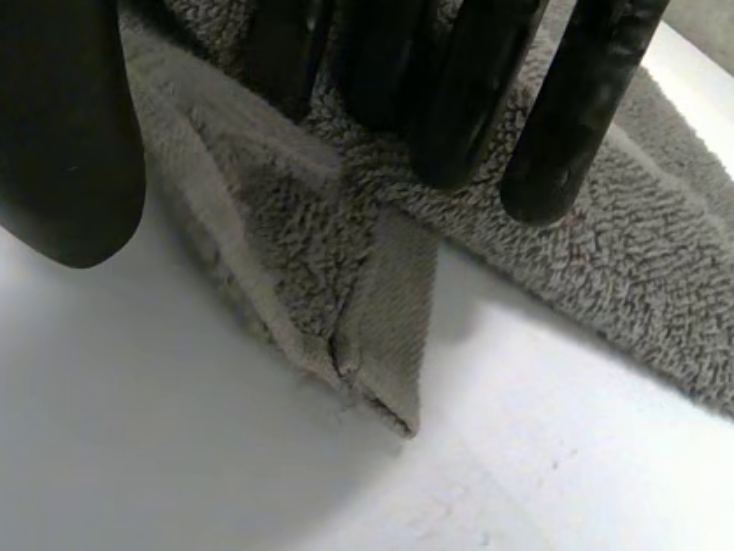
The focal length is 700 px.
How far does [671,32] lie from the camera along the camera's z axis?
1.868 ft

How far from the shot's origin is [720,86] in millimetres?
534

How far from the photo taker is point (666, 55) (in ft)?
1.723

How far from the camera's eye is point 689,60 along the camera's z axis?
1.785 feet
